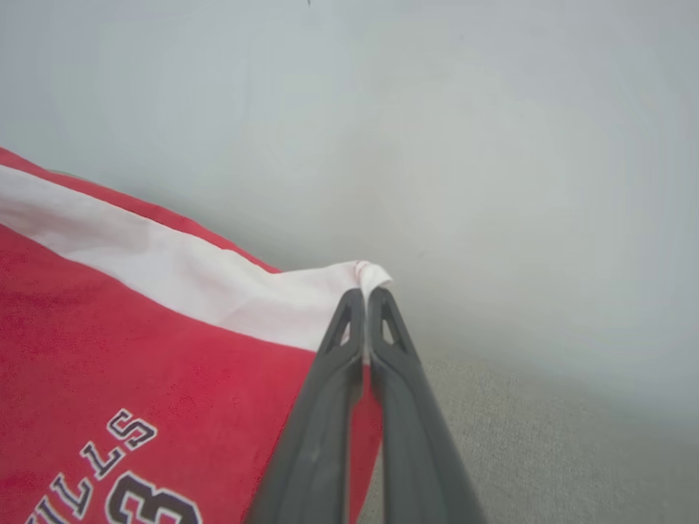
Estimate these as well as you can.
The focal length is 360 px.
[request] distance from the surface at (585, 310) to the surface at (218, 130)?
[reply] 51.9 cm
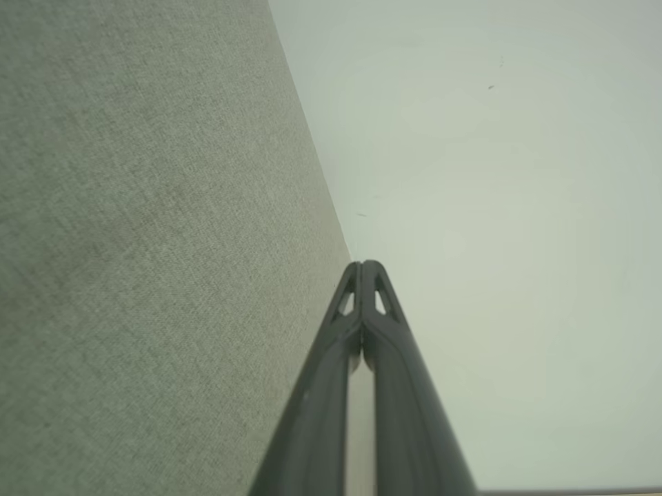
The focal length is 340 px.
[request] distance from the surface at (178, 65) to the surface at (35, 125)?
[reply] 10.7 cm
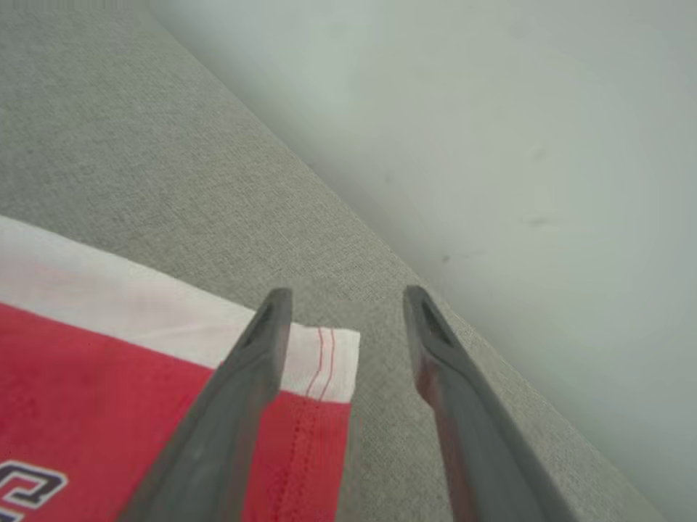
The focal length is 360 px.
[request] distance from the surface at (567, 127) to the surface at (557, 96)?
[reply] 1.9 cm
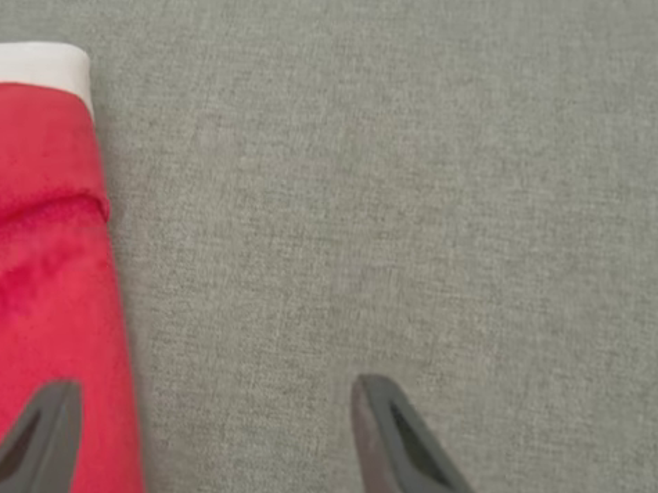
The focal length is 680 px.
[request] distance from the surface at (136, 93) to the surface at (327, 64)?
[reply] 6.7 cm
